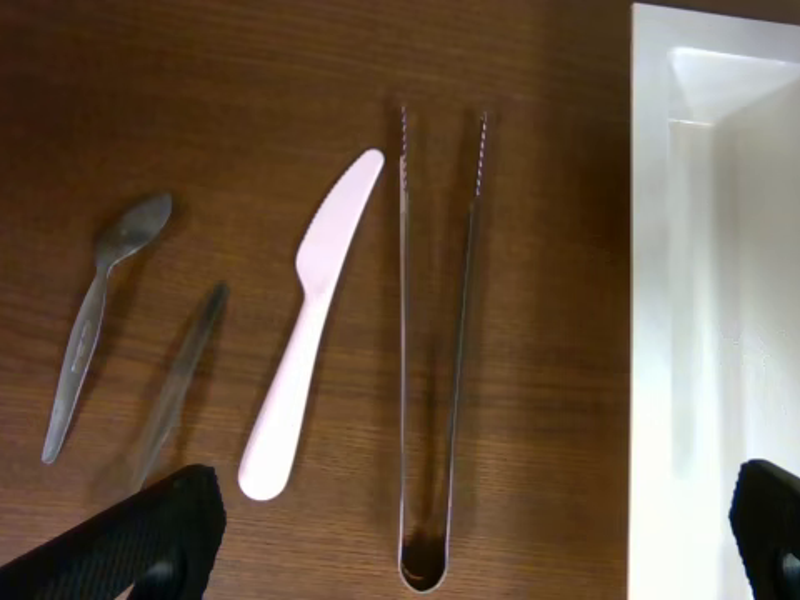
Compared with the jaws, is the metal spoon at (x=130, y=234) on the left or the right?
From what I can see, left.

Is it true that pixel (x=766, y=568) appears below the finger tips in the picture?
Yes.

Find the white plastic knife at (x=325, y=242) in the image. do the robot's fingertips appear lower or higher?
In the image, the robot's fingertips appear lower than the white plastic knife at (x=325, y=242).

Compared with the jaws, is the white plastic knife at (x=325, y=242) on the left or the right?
From what I can see, left.

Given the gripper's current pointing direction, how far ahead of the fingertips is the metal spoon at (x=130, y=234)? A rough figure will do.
17 centimetres along the approach axis.

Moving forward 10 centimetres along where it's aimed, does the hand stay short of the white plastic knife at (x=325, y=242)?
Yes

